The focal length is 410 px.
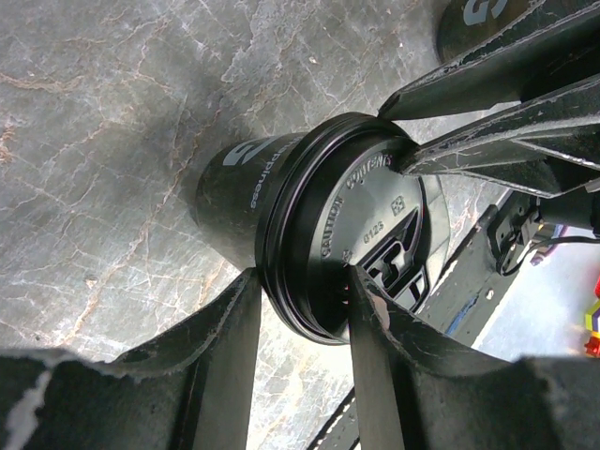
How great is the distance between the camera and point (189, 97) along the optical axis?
19.8cm

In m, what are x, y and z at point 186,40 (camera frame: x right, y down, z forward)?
(-0.054, -0.087, 0.191)

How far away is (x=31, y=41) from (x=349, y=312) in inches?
6.21

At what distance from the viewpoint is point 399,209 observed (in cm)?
15.1

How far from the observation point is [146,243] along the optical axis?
0.656 feet

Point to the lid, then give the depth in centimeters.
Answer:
[344,216], 13.3 centimeters

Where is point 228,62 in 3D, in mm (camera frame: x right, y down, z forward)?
(-36, -82, 206)

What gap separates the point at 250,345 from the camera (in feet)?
0.38

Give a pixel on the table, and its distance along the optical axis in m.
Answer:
[44, 140], 0.166 m

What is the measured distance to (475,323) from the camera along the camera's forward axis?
0.42m

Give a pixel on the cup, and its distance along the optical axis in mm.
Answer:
(232, 187), 167 mm

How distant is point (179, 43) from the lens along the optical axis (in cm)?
19.0

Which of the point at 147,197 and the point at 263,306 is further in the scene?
the point at 263,306

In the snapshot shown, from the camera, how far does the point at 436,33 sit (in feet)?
0.97

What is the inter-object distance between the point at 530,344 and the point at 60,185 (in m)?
0.58

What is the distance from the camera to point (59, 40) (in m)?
0.16

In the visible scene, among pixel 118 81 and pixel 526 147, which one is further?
pixel 118 81

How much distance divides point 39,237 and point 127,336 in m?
0.06

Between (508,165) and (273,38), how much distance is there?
137 mm
